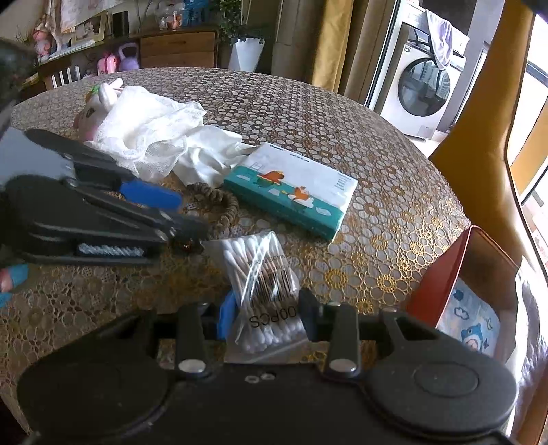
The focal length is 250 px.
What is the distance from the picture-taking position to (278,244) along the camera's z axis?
0.157 metres

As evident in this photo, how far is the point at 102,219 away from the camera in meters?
0.091

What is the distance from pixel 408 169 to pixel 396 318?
1.074ft

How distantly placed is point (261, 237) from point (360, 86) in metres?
1.569

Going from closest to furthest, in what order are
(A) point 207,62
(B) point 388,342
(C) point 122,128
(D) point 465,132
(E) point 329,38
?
1. (B) point 388,342
2. (C) point 122,128
3. (D) point 465,132
4. (E) point 329,38
5. (A) point 207,62

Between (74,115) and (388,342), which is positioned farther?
(74,115)

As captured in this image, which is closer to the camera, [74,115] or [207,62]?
[74,115]

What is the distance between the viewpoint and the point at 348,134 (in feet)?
1.215

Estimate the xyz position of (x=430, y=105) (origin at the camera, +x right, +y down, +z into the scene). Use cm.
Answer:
(117.2, -94.0, 141.8)

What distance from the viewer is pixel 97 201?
0.323ft

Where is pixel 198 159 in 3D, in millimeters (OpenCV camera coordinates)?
(-74, -78, 249)

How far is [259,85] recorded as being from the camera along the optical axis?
18.49 inches

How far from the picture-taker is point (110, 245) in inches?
3.59

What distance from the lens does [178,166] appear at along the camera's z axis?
241 mm

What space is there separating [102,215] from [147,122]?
0.184 m

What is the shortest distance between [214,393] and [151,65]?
185.2cm

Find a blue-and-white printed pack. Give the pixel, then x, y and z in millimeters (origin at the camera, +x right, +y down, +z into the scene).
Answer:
[473,325], at (169, 76, 152)

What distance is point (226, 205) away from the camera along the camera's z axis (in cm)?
23.5
